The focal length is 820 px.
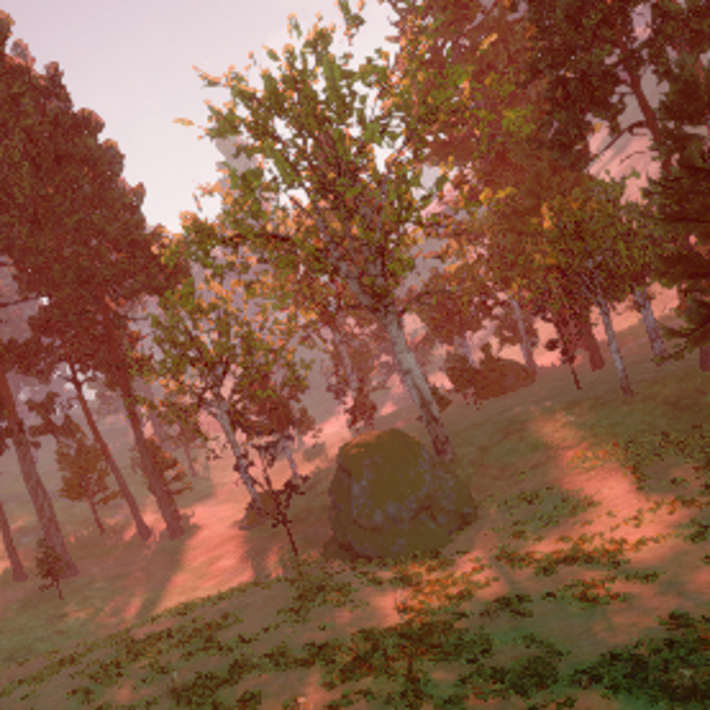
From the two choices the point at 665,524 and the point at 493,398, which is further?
the point at 493,398

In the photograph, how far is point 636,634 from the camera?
73.3ft

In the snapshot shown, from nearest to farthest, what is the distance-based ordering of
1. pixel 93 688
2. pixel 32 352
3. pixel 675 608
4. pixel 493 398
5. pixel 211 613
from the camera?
pixel 675 608 → pixel 93 688 → pixel 211 613 → pixel 32 352 → pixel 493 398

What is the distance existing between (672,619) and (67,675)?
2179cm

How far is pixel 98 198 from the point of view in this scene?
4863 cm

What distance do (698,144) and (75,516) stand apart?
163 ft

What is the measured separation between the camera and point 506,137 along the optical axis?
53.8 m

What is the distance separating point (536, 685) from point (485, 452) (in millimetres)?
21795

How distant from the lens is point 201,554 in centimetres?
4587

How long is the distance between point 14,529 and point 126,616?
25.5m

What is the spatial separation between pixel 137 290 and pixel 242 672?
28552mm

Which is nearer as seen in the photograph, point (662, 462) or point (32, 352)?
point (662, 462)

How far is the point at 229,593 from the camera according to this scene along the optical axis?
36225 millimetres

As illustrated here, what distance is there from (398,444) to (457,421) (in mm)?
11921

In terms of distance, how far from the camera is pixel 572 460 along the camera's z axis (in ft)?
126

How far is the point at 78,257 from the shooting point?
159 ft

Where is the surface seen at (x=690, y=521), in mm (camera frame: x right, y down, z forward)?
(11082, 5853, 29454)

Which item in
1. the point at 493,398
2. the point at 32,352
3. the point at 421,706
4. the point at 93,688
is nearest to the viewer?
the point at 421,706

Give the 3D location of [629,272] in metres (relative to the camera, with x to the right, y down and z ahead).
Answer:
(11.95, -3.31, 40.69)

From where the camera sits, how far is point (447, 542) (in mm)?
35135

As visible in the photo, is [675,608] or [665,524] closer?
[675,608]

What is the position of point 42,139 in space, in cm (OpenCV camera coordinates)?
(-1828, -1229, 4748)

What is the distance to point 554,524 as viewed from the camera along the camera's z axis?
33177 mm
